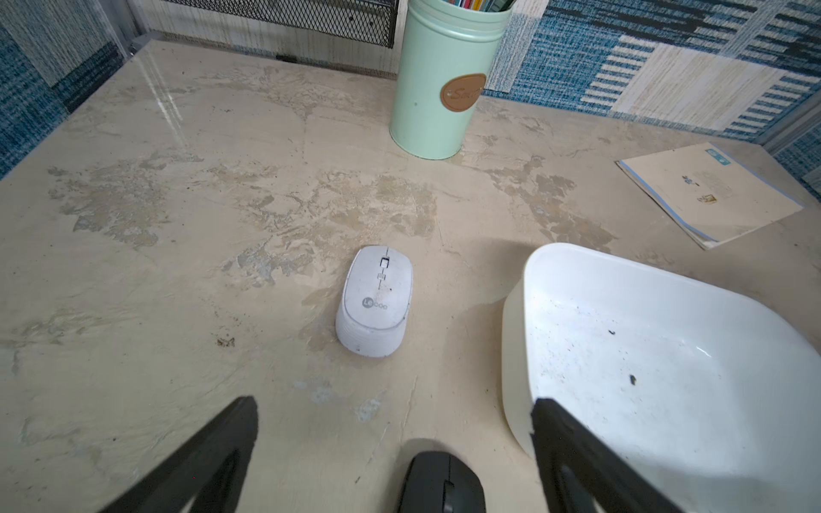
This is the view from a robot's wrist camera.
How wide does the white mouse located at (374, 305) measure? -> 55 millimetres.
Can you estimate how long the white mouse located at (374, 305) is? -> 91 millimetres.
what is distance of the black mouse located at (443, 487) to the camera -> 178 millimetres.
